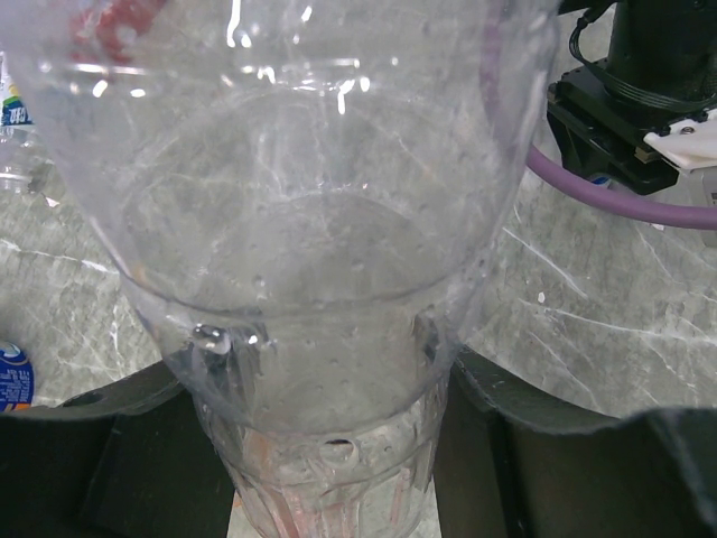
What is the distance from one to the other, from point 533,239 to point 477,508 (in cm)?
30.5

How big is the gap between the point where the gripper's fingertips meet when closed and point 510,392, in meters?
0.075

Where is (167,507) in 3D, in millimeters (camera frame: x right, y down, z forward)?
(-34, 42, 78)

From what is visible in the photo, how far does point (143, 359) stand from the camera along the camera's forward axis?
38.1 centimetres

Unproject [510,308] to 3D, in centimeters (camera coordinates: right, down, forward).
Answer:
(11.8, 2.8, 33.6)

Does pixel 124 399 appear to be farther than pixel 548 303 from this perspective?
No

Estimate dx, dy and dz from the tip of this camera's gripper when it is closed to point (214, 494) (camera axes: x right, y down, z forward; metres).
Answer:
(-0.028, 0.035, -0.047)

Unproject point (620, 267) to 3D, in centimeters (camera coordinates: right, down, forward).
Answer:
(20.0, -0.3, 33.0)

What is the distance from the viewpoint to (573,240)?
0.343m

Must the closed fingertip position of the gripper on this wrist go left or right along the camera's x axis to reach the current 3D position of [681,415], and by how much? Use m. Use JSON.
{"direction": "right", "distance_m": 0.031}

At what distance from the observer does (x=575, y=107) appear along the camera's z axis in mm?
272

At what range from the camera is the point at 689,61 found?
211 millimetres

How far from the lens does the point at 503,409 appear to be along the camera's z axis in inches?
2.84

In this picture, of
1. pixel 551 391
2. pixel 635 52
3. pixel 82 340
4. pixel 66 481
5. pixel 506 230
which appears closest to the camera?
pixel 66 481

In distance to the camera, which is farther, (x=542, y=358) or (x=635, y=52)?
(x=542, y=358)

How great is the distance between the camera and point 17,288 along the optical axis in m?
0.431

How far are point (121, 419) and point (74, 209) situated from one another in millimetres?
472

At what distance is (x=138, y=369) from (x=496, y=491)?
38.2cm

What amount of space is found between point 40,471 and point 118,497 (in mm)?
16

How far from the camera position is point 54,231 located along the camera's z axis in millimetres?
445

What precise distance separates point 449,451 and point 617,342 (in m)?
0.272

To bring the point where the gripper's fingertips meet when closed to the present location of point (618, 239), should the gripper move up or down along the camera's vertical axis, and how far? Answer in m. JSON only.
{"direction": "up", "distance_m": 0.043}

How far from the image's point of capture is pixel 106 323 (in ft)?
1.312

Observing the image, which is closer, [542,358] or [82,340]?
[542,358]

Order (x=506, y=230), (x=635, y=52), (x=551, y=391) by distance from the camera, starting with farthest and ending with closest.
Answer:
(x=506, y=230), (x=551, y=391), (x=635, y=52)

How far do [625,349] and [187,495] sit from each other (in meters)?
0.321

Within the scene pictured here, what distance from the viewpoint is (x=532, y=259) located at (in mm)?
345
